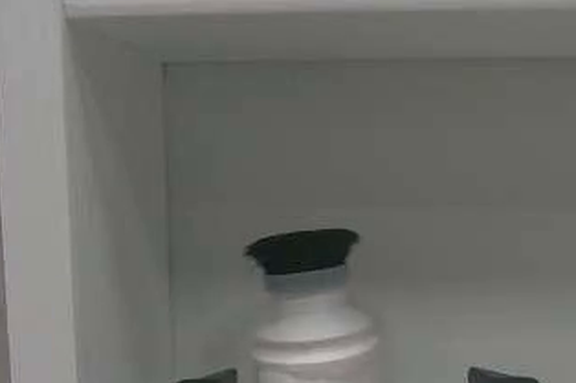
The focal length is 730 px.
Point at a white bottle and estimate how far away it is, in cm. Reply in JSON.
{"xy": [312, 352], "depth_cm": 20.8}
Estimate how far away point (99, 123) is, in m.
0.184
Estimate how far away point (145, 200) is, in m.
0.227
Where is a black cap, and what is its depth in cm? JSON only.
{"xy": [298, 251], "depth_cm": 21.4}
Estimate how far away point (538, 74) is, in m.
0.251
